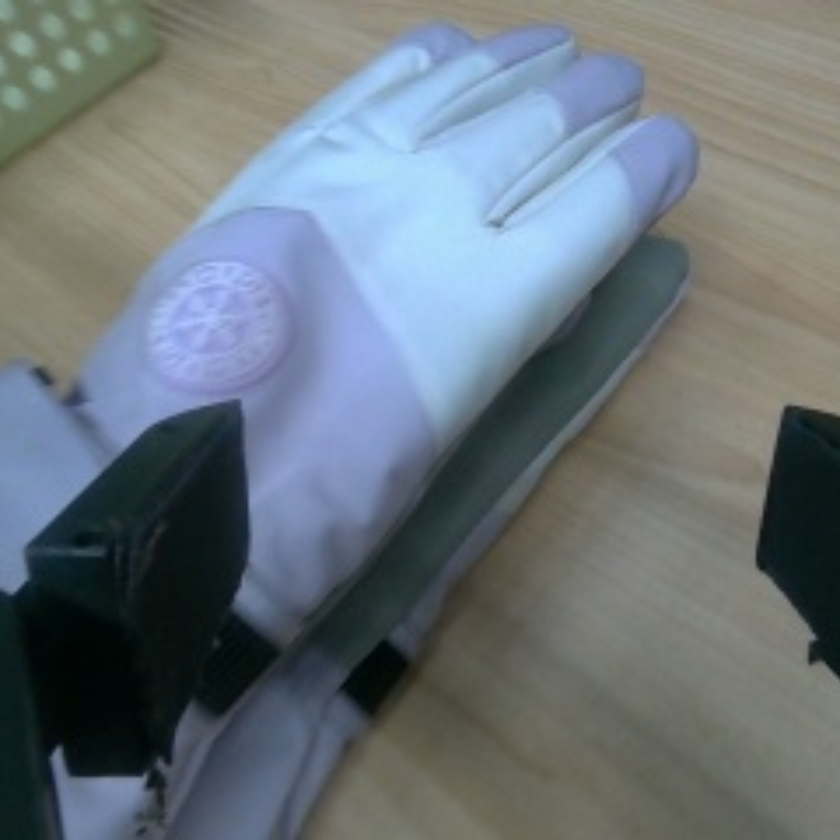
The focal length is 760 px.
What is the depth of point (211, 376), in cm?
14.6
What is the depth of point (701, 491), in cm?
20.1
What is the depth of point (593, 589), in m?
0.191
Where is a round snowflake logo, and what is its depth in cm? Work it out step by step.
Location: (215, 323)
Opposite edges: (148, 327), (288, 327)
Span in the image = 288 - 148 = 140 px
Actual span ≈ 2.8 cm
Distance from the camera = focal length * actual span / span in the image = 760 * 2.8 / 140 = 15.2 cm
